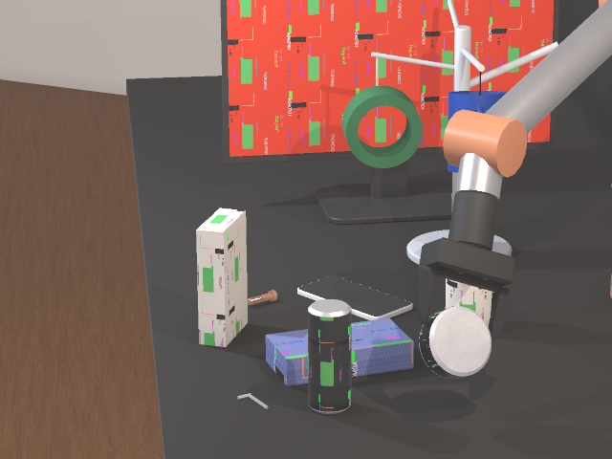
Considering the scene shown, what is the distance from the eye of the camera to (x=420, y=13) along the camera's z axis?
3.374m

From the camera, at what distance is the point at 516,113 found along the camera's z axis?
108.16 inches

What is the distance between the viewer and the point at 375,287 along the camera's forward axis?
3.133 metres

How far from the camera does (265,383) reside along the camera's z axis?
281.2 centimetres

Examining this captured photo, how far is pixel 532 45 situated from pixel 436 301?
1.760ft

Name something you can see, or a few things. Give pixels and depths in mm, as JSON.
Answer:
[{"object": "box", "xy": [222, 276], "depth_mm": 2894}]

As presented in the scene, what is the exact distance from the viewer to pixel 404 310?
9.963ft

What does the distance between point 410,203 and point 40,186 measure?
2.846 meters

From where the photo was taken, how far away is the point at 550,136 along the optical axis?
3.468 meters

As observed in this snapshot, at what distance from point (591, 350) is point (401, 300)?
0.961 feet

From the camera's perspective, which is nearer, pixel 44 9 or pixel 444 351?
pixel 444 351

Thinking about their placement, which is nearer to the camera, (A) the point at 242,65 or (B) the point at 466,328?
(B) the point at 466,328

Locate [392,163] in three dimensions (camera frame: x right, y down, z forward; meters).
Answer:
(0.123, -0.093, 3.150)

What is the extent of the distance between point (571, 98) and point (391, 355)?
1.311 metres

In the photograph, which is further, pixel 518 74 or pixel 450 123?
pixel 518 74

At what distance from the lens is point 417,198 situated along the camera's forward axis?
347.1 centimetres

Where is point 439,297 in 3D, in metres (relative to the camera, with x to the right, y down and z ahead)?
(0.186, 0.095, 3.092)

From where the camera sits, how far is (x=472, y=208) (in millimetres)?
2700
